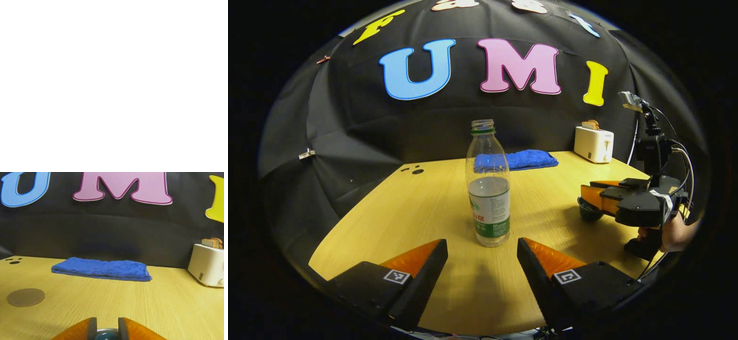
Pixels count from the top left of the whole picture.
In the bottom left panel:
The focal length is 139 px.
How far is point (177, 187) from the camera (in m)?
0.41
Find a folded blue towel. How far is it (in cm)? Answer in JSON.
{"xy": [102, 268], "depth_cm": 51.6}
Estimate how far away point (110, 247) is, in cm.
59.5
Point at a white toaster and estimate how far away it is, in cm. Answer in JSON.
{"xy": [213, 264], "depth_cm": 37.3}
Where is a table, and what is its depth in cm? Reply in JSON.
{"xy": [198, 313], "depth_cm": 25.6}
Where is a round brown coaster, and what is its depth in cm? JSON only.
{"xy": [26, 297], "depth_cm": 30.3}
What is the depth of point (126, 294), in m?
0.36
